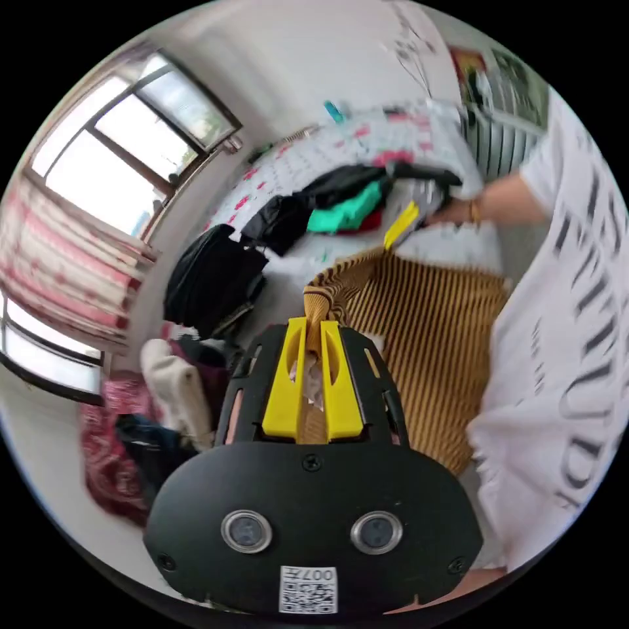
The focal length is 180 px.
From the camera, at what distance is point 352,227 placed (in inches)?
22.76

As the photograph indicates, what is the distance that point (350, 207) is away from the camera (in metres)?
0.56

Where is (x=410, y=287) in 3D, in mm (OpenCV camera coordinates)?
(240, -82, 437)

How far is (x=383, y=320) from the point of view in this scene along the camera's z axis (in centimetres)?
44.2

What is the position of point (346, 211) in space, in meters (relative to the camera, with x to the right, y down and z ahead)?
(0.101, -0.370, 0.562)

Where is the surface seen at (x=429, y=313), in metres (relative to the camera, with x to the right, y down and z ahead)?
(0.266, -0.015, 0.390)

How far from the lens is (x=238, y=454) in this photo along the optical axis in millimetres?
46

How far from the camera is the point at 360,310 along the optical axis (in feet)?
1.57

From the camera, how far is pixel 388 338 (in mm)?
423

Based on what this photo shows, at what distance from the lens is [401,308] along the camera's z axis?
1.416 ft

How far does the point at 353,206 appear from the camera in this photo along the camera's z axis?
21.84 inches

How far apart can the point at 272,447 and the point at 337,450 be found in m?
0.02

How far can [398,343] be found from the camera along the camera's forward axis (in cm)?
40.8

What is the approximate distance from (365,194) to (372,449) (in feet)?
2.33
